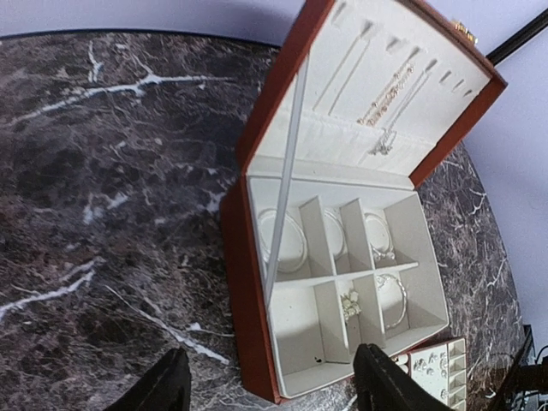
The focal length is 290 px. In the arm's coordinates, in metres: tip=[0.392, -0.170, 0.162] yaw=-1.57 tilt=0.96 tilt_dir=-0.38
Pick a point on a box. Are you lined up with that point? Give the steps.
Box: at (375, 87)
Spot straight below the gripper: (186, 346)
Gap right in the image ≈ 0.095 m
Gap up in the image ≈ 0.182 m
Image right, in the arm's axes = (cos(yaw), sin(yaw)) = (cos(-1.57), sin(-1.57)) = (0.001, -1.000)
Image up, in the arm's axes = (-sin(yaw), cos(yaw)) = (1.000, 0.001)
Move = gap right × image right + gap up × image up = 0.095 × (0.001, -1.000) + 0.182 × (1.000, 0.001) = (0.182, -0.095) m
Goal = tip + move = (0.392, -0.170) + (0.182, -0.095) = (0.574, -0.265) m
Distance to move = √(0.182² + (-0.095)²) = 0.205 m
Lined up (within 0.02 m)? 0.205 ≥ 0.02, so no
